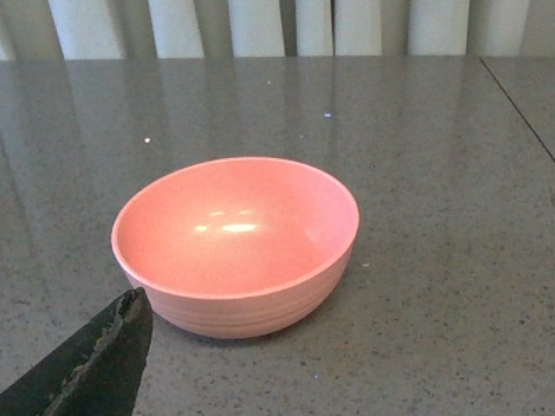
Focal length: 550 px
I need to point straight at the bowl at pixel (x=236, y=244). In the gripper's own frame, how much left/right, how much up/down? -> Left 2.3 inches / down 6.0 inches
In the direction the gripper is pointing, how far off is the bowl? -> 8.5 inches
